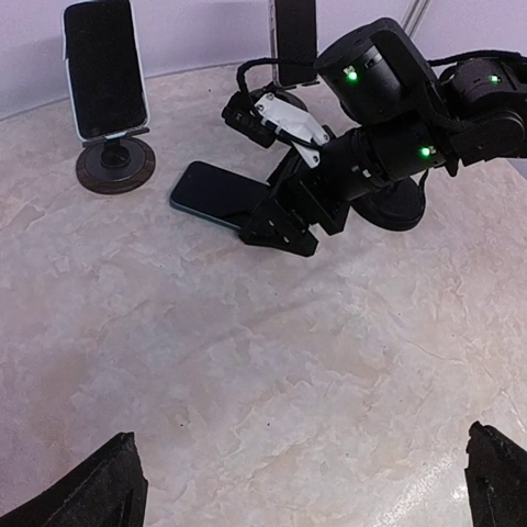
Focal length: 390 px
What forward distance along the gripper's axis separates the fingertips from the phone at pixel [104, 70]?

The phone at pixel [104, 70]: 297 mm.

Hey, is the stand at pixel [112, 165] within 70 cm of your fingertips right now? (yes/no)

yes

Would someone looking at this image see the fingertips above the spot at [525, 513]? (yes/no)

Yes.

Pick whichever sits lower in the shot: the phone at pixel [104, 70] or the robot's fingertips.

In the shot, the robot's fingertips appear lower than the phone at pixel [104, 70].

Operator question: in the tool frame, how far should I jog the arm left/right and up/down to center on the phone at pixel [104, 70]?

The gripper should go 187 mm to the left and 119 mm up.

